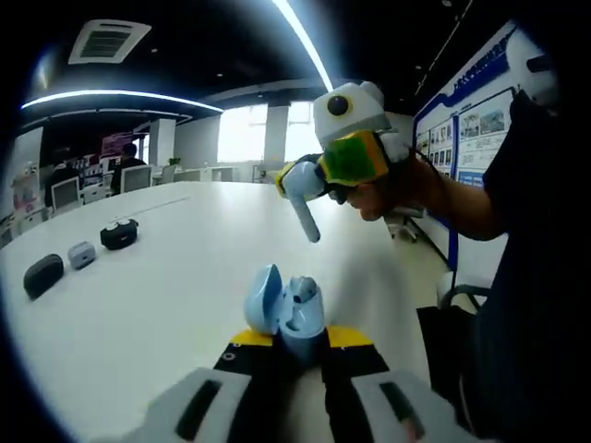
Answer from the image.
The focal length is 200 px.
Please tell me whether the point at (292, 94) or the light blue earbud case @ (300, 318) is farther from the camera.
point at (292, 94)
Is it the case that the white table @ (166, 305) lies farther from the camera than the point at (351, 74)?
no
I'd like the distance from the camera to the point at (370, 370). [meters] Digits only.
0.060
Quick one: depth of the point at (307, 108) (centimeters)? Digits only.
429.9
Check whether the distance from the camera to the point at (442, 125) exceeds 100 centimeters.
yes
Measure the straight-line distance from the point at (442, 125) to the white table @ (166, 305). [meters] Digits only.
3.395
